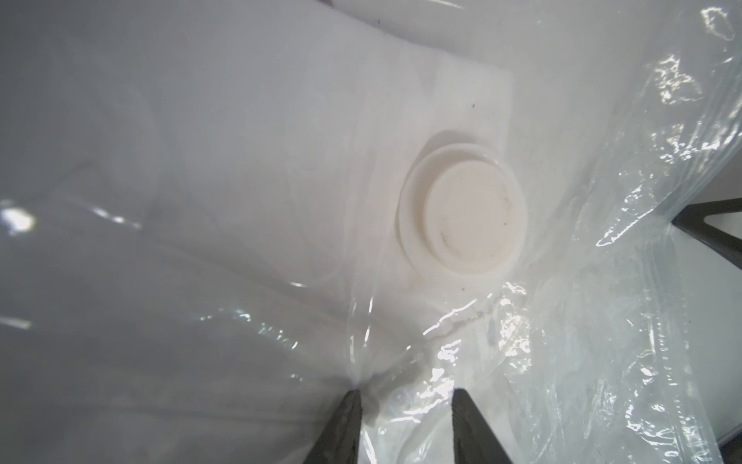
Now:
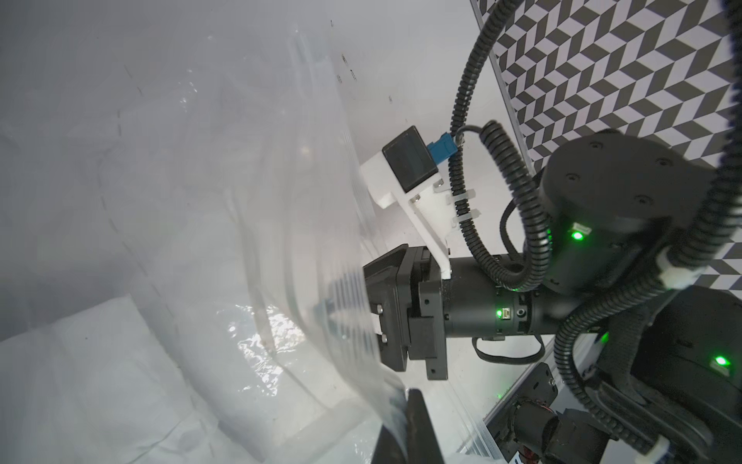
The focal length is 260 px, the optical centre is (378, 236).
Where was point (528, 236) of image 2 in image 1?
moved
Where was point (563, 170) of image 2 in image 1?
moved
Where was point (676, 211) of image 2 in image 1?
moved
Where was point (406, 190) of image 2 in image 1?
moved
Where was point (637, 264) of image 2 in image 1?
moved
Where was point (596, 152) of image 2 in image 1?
moved
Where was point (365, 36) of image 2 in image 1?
out of view
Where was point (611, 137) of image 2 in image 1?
moved
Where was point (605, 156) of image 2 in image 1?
moved
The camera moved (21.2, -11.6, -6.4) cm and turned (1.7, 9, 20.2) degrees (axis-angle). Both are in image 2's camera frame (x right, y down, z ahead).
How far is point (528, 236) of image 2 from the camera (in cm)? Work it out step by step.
In image 1: it moved, so can't triangulate
Estimated depth ≈ 12.4 cm
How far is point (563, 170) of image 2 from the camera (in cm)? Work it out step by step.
In image 1: it moved, so can't triangulate
Estimated depth ≈ 11.4 cm
